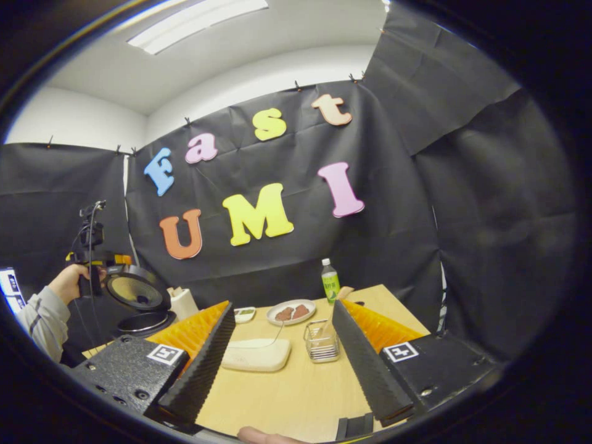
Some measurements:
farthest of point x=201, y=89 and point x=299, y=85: point x=201, y=89
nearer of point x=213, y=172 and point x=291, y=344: point x=291, y=344
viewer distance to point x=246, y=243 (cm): 102.7
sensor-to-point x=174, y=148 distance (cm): 109.9
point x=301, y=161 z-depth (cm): 103.3
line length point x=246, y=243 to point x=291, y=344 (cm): 65.5
